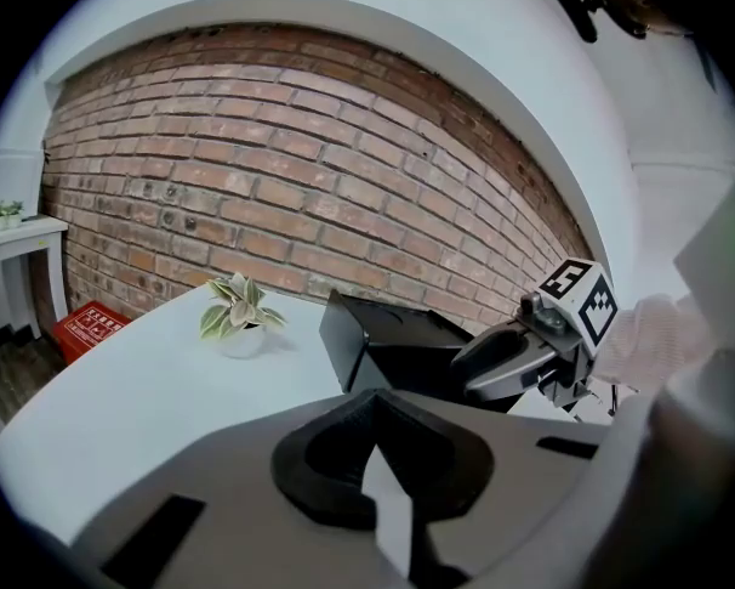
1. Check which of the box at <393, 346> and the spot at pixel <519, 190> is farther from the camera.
the spot at pixel <519, 190>
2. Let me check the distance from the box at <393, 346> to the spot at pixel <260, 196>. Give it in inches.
15.8 in
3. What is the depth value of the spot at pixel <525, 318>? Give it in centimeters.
17.7 cm
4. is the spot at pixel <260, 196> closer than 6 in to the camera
no
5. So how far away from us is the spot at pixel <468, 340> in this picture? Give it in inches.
12.1 in
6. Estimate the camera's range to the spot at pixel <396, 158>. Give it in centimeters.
36.9 cm
